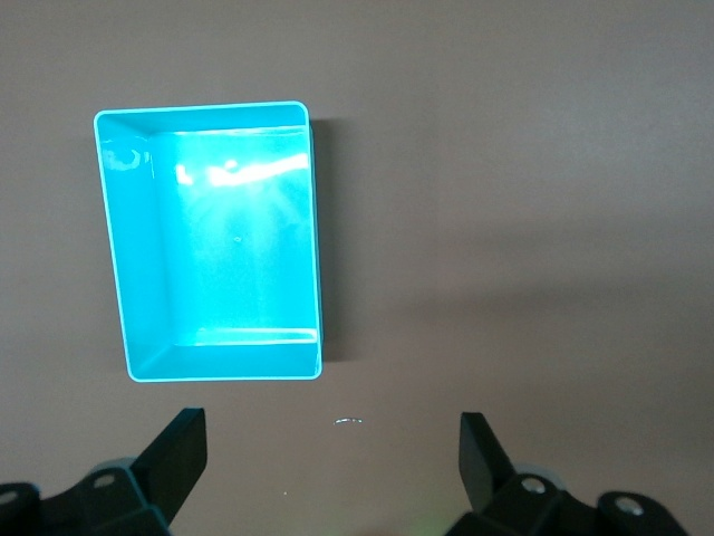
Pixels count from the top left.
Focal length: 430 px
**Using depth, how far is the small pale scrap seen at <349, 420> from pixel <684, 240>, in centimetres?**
About 53.1 centimetres, straight-line.

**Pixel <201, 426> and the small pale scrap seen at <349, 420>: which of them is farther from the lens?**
That's the small pale scrap seen at <349, 420>.

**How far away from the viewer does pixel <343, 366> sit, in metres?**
Depth: 0.631 metres.

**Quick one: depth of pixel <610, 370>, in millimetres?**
Around 622 millimetres.

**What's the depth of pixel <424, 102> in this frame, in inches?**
Its depth is about 21.7 inches.

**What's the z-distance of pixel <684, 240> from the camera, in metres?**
It's about 0.581 metres away.

